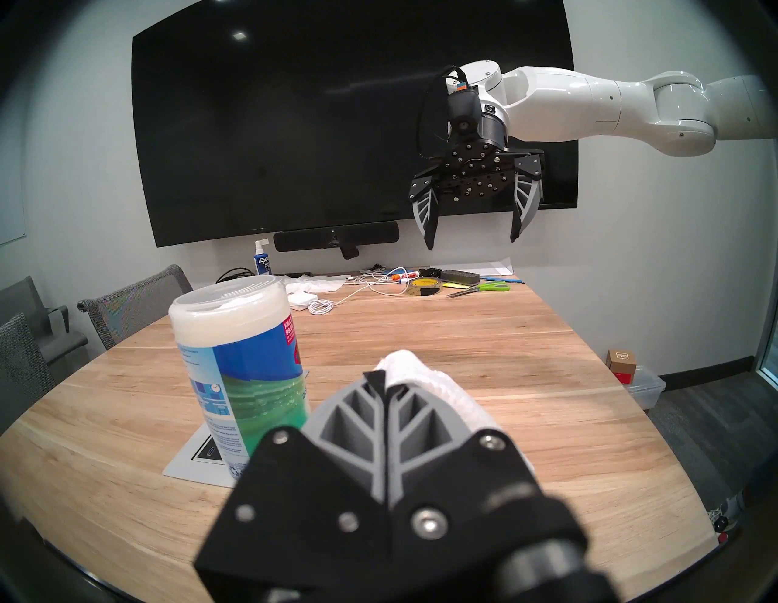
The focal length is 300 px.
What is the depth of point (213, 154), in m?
0.998
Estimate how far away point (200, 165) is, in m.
1.015
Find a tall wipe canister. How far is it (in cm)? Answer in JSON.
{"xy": [233, 329], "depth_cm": 22.8}
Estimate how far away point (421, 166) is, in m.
0.969
